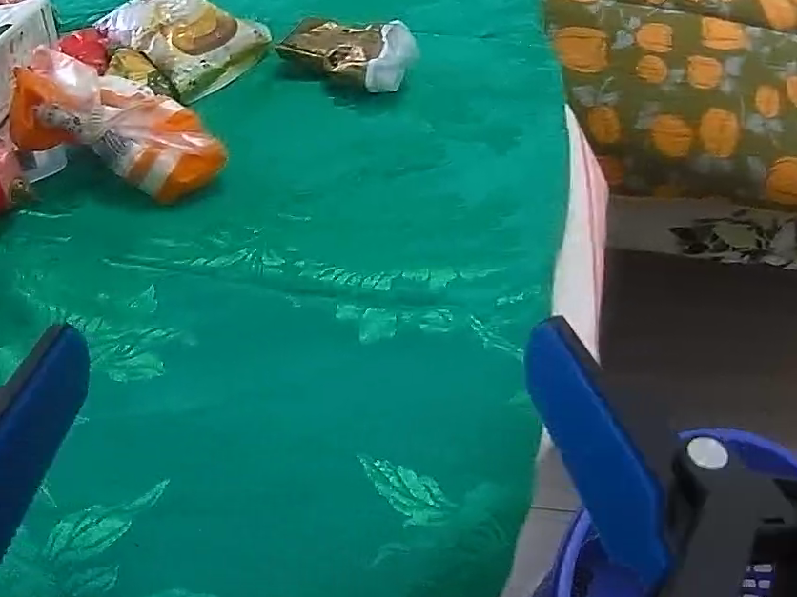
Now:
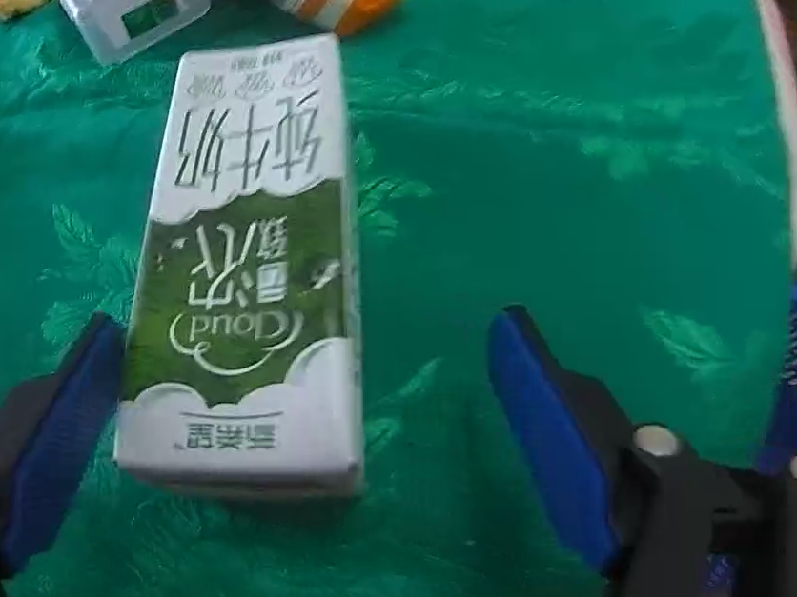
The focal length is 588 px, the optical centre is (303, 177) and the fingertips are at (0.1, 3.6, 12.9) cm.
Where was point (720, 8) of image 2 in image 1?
[515, 184]
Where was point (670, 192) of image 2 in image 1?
[412, 354]
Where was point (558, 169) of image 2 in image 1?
[310, 330]
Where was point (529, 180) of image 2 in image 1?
[281, 338]
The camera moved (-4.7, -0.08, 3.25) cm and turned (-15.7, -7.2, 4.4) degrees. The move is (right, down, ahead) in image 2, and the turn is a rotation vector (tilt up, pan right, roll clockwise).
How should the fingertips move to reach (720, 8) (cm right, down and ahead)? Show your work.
Match in image 1: (515, 184)
Lens distortion: too large to triangulate
Estimated depth ≈ 18.3 cm
Right of the camera ≈ 16.6 cm
Down from the camera ≈ -6.8 cm
From the fingertips = (right, down, depth) - fingertips = (16.6, -6.8, 18.3) - (0.1, 3.6, 12.9) = (16.5, -10.4, 5.4) cm
Between the fingers? no
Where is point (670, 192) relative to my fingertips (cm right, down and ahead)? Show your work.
Match in image 1: (412, 354)
Lens distortion: too large to triangulate
Estimated depth ≈ 14.6 cm
Right of the camera ≈ 10.6 cm
Down from the camera ≈ 0.4 cm
From the fingertips = (right, down, depth) - fingertips = (10.6, 0.4, 14.6) - (0.1, 3.6, 12.9) = (10.5, -3.2, 1.7) cm
Between the fingers? no
